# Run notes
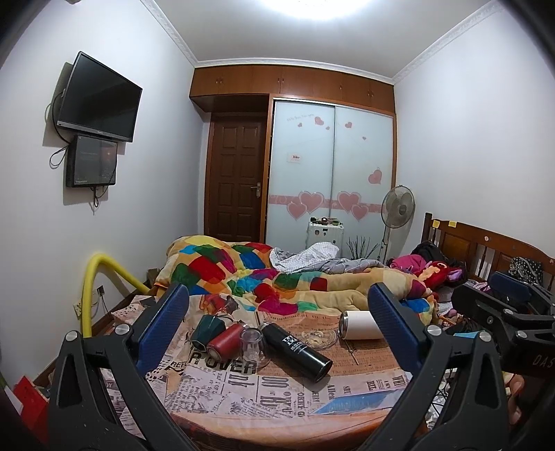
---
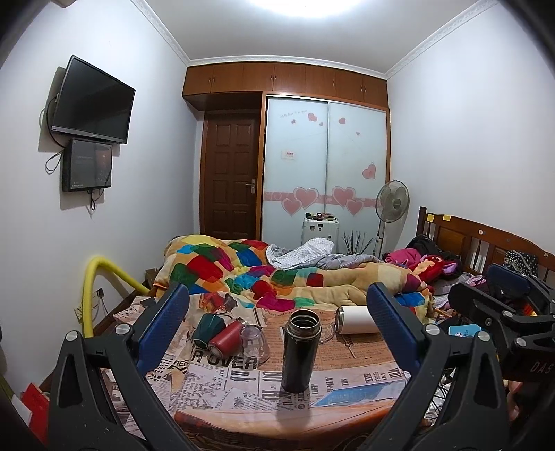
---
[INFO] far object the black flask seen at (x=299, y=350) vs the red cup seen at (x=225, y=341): red cup
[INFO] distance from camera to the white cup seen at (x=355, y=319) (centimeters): 51.7
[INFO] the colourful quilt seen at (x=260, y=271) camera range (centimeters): 110.5
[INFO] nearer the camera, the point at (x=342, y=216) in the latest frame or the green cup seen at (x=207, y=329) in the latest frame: green cup seen at (x=207, y=329) in the latest frame
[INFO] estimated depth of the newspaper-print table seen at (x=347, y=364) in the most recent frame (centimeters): 43.1
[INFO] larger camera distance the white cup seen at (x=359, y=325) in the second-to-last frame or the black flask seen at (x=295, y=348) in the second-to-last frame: white cup
